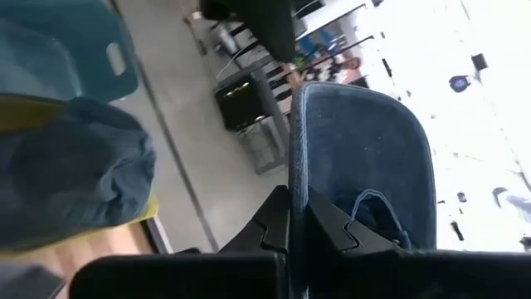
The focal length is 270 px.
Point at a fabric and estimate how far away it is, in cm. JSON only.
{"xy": [78, 164], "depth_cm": 31.5}
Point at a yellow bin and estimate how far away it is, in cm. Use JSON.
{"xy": [26, 111], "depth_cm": 34.1}
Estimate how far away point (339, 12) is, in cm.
328.4
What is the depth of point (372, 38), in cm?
330.0
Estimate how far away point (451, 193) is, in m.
3.30
